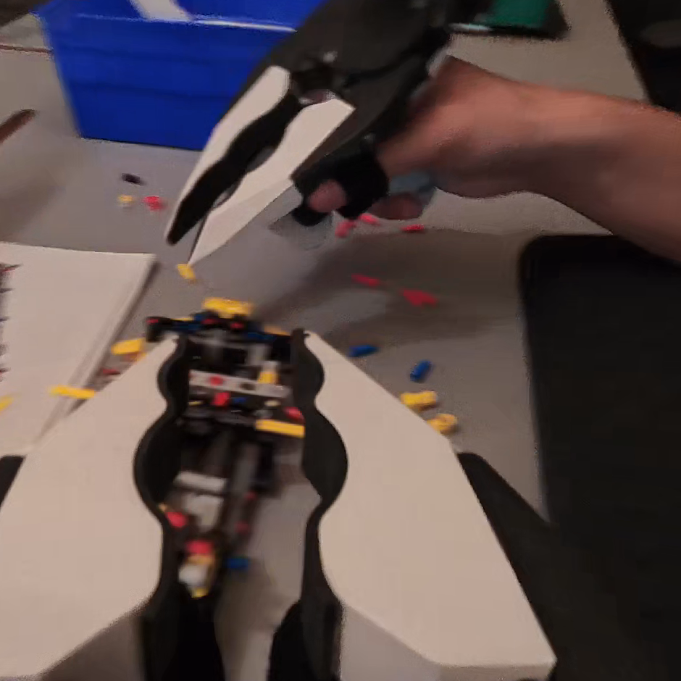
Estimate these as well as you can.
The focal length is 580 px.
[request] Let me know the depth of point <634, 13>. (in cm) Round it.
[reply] Maybe 121 centimetres.
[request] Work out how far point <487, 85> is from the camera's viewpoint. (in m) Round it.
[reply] It's about 0.31 metres away.
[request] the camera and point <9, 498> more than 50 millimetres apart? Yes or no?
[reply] Yes.
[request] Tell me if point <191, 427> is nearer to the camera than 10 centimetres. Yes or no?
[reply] No.
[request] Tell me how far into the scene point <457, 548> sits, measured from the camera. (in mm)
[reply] It's roughly 79 millimetres from the lens.
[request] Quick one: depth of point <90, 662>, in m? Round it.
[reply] That's 0.06 metres.
